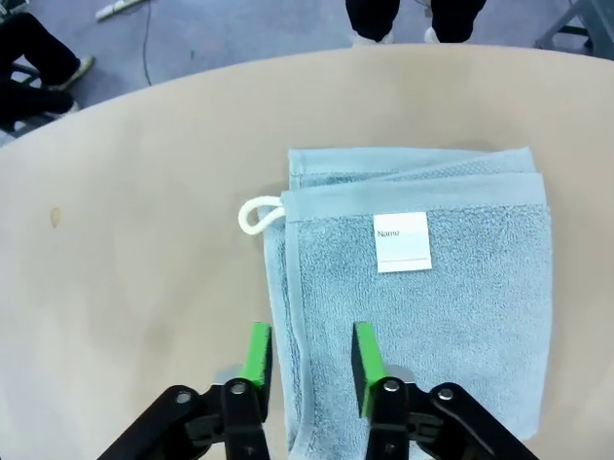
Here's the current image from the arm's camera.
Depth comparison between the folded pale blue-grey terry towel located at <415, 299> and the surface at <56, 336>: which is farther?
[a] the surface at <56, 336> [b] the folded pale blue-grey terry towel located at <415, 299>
a
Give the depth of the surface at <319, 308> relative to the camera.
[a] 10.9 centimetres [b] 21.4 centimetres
b
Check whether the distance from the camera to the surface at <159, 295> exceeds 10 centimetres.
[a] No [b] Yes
b
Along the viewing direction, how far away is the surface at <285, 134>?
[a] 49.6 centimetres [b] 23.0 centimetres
b
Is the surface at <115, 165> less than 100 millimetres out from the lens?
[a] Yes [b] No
b
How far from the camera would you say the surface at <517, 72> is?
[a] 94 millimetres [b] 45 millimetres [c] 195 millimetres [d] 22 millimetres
c
